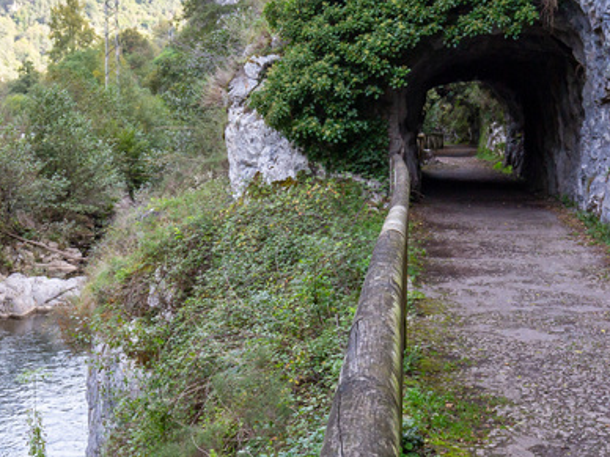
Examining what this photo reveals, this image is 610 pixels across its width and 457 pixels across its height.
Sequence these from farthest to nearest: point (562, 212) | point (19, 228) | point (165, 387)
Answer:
1. point (19, 228)
2. point (562, 212)
3. point (165, 387)

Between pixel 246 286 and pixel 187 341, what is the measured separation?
125 centimetres

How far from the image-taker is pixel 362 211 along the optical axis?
12007 millimetres

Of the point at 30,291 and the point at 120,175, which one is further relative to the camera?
the point at 120,175

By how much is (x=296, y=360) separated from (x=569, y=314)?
3.22 meters

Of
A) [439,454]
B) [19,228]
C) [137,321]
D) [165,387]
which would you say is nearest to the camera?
[439,454]

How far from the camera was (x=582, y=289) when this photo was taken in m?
8.59

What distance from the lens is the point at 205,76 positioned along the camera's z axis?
3051 centimetres

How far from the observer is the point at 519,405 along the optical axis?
5.15 meters

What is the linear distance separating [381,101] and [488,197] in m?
4.98

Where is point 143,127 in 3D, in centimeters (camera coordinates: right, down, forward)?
(-999, -612, 3974)

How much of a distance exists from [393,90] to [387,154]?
1411 mm

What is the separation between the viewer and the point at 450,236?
39.0ft

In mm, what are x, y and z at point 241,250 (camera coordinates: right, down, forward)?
(-1101, 358, 10880)

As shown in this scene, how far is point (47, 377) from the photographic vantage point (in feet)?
50.6

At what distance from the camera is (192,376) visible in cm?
788

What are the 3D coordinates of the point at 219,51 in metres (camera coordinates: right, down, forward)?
(-4.33, -8.63, 32.12)

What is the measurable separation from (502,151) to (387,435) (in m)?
29.9

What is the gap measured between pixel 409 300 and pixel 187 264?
5.53 m

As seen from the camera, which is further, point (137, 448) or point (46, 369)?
point (46, 369)

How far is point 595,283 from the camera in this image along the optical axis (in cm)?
892

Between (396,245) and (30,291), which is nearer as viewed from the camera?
(396,245)

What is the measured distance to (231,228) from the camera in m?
12.0
